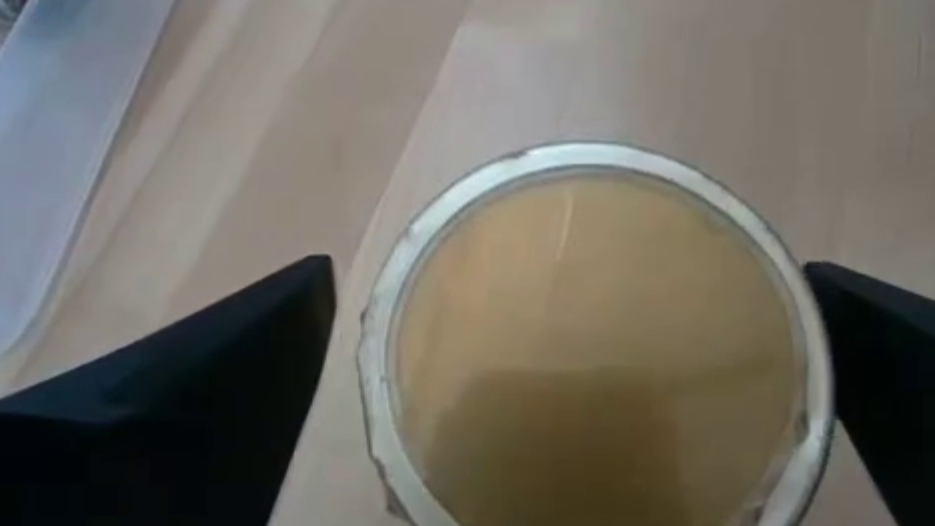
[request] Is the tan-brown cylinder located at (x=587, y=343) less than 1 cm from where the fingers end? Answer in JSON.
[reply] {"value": false}
